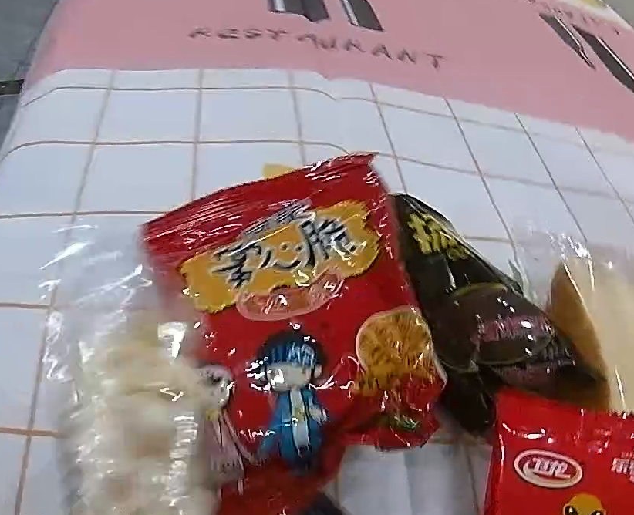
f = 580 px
**What's the range from the camera to point (463, 146) (m)?**
0.304 m

**Guess how far point (160, 197) is from the lens. Report lengths in m.**
0.234 m

**how far point (439, 185) from point (523, 496)
Report lengths in m.**
0.163 m

**If I drew a straight line from point (463, 146) to point (340, 119), how long would it be (m)?**
0.068 m

**Let me know the depth of point (439, 185). Report lengths in m.**
0.274 m

